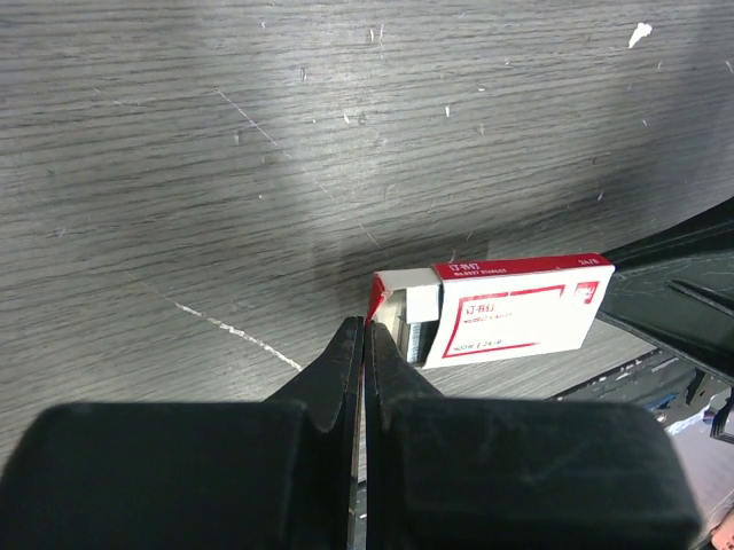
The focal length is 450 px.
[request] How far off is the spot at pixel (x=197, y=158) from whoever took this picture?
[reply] 11.6 centimeters from the camera.
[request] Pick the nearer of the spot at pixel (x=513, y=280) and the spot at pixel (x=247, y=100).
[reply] The spot at pixel (x=247, y=100) is nearer the lens.
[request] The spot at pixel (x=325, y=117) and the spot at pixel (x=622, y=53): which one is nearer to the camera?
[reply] The spot at pixel (x=325, y=117), it seems.
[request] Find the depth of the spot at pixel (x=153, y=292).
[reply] That's 12.7 centimeters.
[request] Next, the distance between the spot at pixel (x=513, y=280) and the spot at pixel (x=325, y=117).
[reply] I get 7.7 centimeters.
